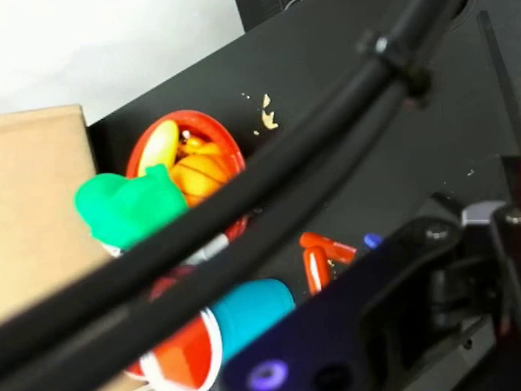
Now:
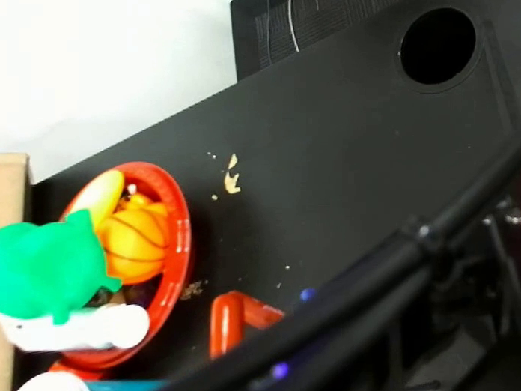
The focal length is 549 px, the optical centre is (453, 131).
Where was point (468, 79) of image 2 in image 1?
[467, 21]
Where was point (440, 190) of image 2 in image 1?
[451, 121]
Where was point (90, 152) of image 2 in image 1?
[112, 75]
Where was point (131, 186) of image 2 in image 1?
[185, 132]
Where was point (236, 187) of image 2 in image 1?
[273, 123]
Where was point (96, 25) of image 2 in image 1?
out of view
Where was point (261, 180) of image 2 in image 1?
[295, 117]
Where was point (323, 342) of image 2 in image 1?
on the gripper
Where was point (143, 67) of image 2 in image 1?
out of view
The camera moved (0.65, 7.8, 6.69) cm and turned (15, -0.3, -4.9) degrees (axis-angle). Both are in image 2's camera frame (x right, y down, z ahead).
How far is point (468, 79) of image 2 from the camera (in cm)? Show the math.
Match in image 1: (467, 21)
Lens distortion: small
With the camera's turn undone = (467, 21) rotated by (-15, 0.3, 4.9) degrees = (473, 168)
Disparity in y = 168 − 79 = 89 px
Pixels from centre = 168 − 131 = 37 px
Depth = (focal length × move down − pixels from centre × move ahead) ÷ disparity = (549 × 7.8 − 37 × 6.69) ÷ 89 = (4282.2 − 247.53) ÷ 89 = 4034.67 ÷ 89 = 45.3 cm
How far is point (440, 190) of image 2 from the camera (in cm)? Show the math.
Match in image 1: (451, 121)
Lens distortion: small
With the camera's turn undone = (451, 121) rotated by (-15, 0.3, 4.9) degrees = (448, 267)
Disparity in y = 267 − 190 = 77 px
Pixels from centre = 267 − 131 = 136 px
Depth = (focal length × move down − pixels from centre × move ahead) ÷ disparity = (549 × 7.8 − 136 × 6.69) ÷ 77 = (4282.2 − 909.84) ÷ 77 = 3372.36 ÷ 77 = 43.8 cm
